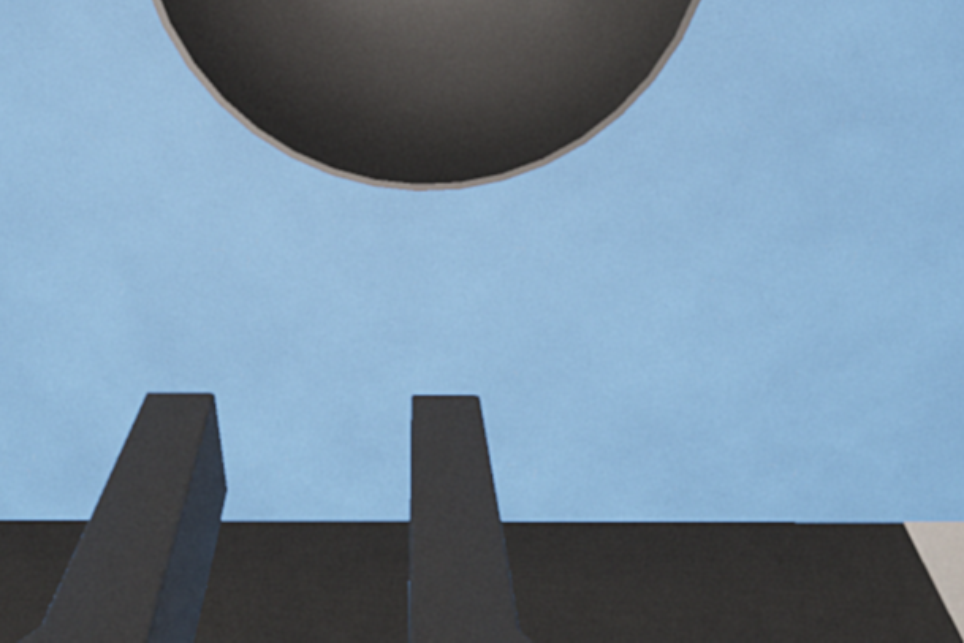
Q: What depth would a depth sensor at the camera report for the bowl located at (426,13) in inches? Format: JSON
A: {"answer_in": 15.9}
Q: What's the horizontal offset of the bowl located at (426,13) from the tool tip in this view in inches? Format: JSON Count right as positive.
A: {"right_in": 0.7}
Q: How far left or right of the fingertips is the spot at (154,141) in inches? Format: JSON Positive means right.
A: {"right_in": -4.3}
